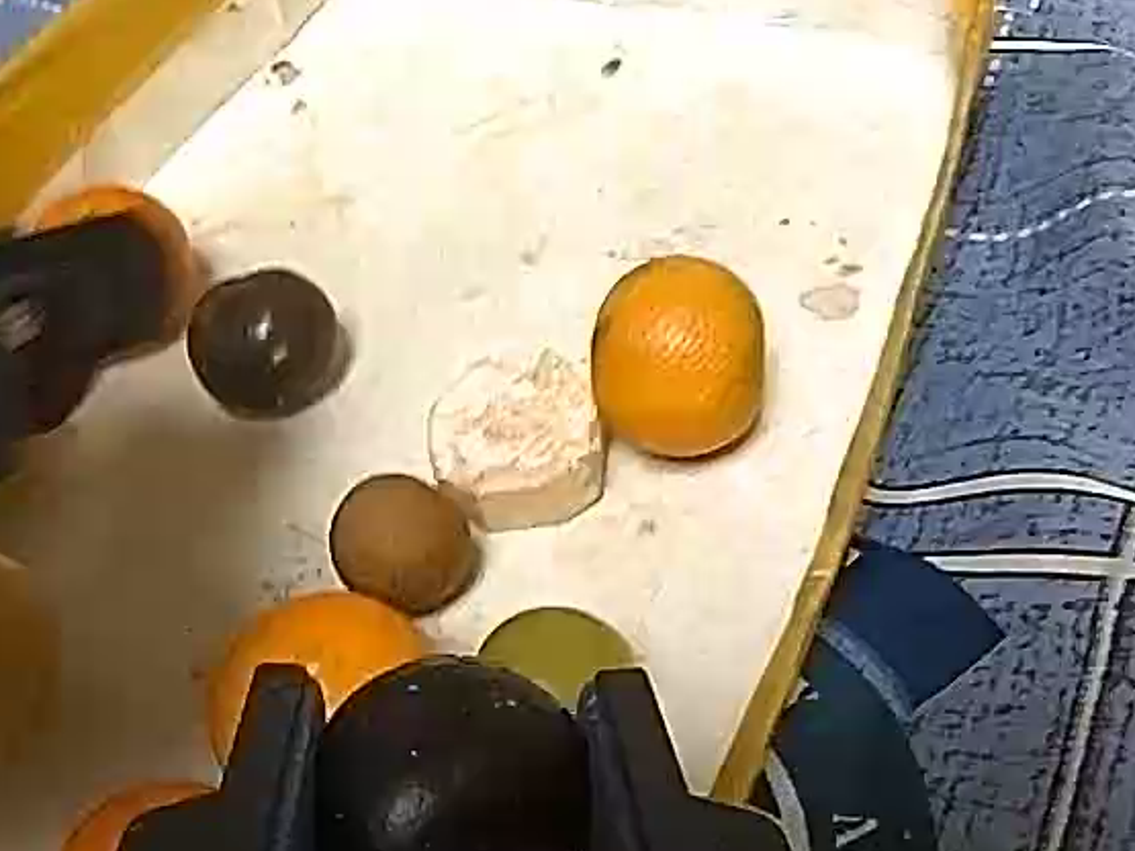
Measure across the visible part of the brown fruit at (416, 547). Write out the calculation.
Physical size ≈ 2.3 cm
Endpoints: (336, 512), (478, 574)
Size in the image = sqrt((478 - 336)^2 + (574 - 512)^2) = 155 px
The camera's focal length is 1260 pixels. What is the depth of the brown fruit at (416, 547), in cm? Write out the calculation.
Depth = focal length * physical size / size in the image = 1260 * 2.3 / 155 = 18.7 cm
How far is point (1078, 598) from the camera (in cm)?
15.3
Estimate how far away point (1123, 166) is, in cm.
20.8
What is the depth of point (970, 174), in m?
0.250
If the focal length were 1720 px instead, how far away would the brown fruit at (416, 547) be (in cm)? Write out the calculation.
Depth = focal length * physical size / size in the image = 1720 * 2.3 / 155 = 25.5 cm
